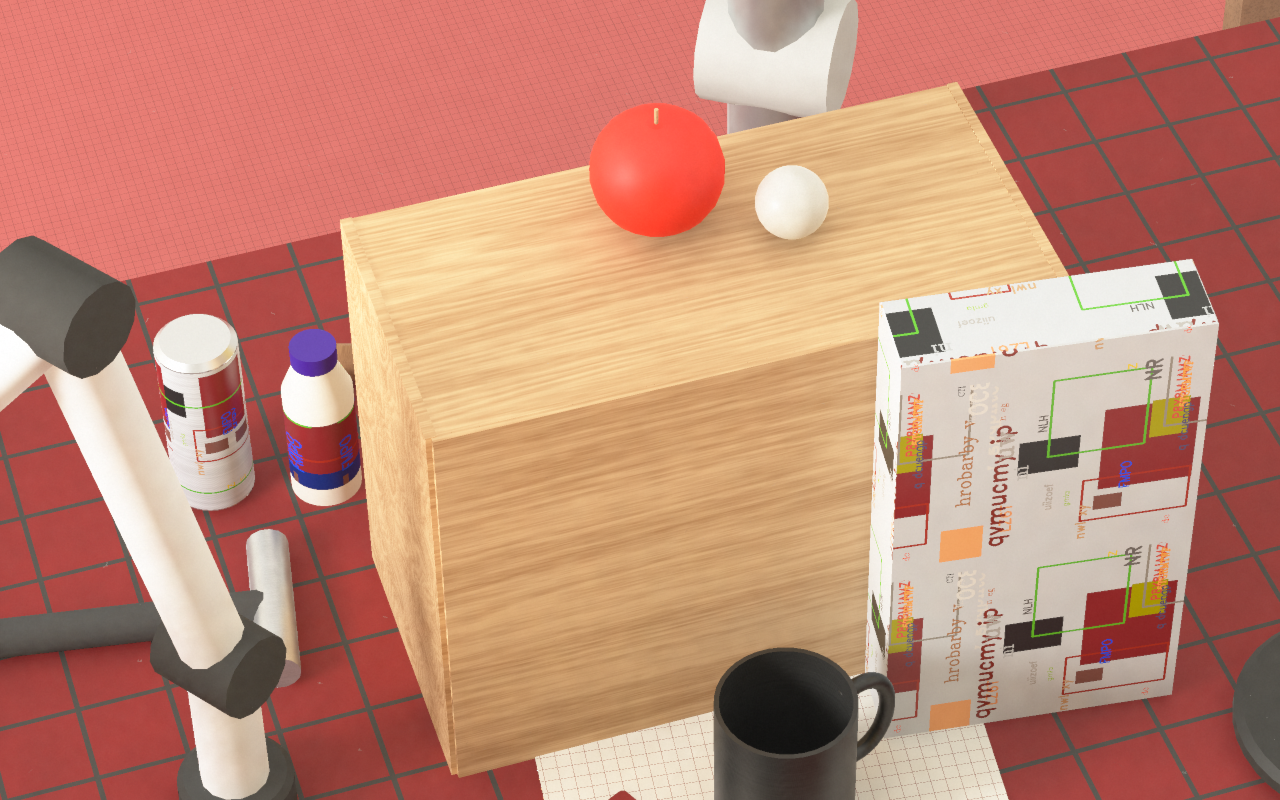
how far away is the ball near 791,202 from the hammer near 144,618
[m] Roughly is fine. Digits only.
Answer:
0.5
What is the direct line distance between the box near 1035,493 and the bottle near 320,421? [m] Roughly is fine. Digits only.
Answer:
0.5
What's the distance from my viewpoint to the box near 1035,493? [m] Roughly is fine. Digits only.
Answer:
2.2
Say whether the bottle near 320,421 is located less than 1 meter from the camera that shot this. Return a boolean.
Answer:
false
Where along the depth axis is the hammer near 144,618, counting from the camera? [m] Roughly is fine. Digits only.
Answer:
2.4
